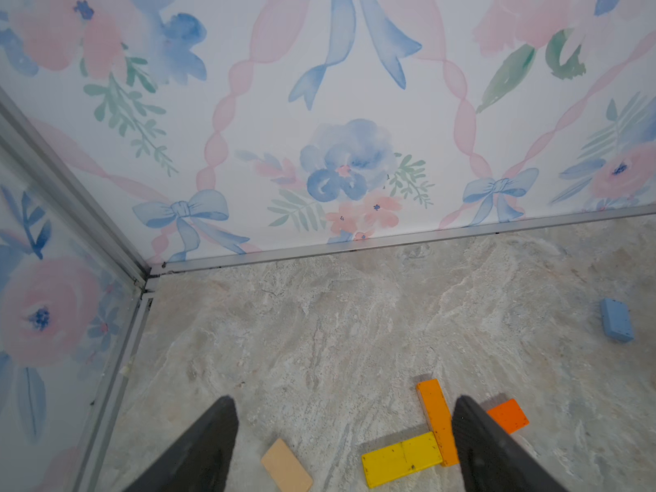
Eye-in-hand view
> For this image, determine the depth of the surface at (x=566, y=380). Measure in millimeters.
Approximately 355 millimeters.
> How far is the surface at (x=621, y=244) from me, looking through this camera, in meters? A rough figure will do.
Approximately 0.49 meters.
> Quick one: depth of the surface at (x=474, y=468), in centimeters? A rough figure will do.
Depth: 8 centimeters.
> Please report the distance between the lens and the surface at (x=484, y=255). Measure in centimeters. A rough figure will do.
Roughly 49 centimeters.
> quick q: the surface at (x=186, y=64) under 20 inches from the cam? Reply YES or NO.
YES
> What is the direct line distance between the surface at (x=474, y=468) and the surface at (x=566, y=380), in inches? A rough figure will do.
16 inches or so.
